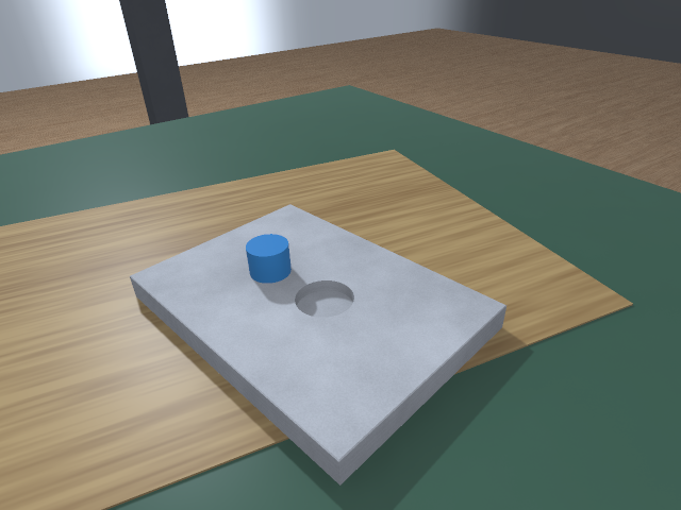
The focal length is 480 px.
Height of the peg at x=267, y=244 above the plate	1.9 centimeters
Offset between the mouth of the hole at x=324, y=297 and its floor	0.7 centimeters
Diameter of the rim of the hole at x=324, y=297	3.3 centimeters
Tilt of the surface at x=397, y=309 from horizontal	0 degrees
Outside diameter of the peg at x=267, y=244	2.5 centimeters
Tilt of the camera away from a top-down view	57 degrees
